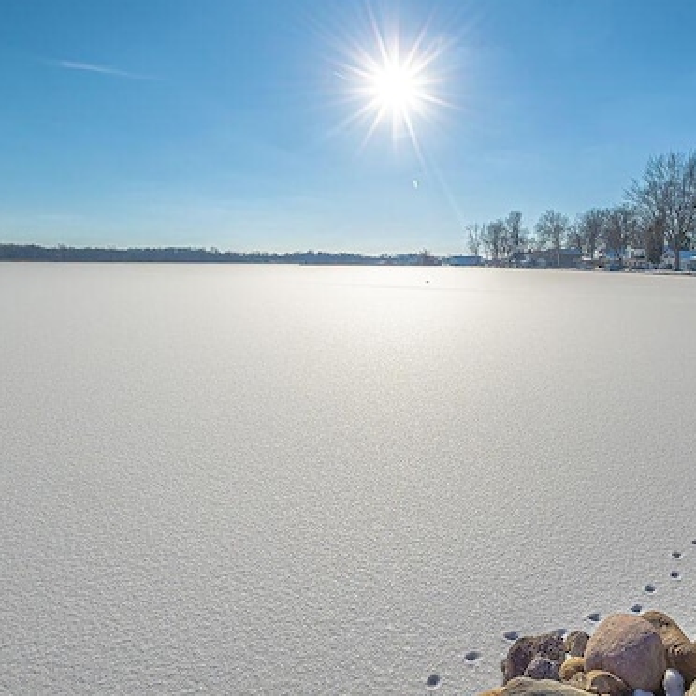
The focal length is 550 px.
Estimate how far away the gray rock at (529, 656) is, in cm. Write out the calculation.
Endpoints: (502, 659), (565, 659)
Physical size ≈ 20.7 cm
Apparent size = 565 - 502 = 63 px
Distance = focal length · physical size / apparent size = 550 · 20.7 / 63 = 180.7 cm
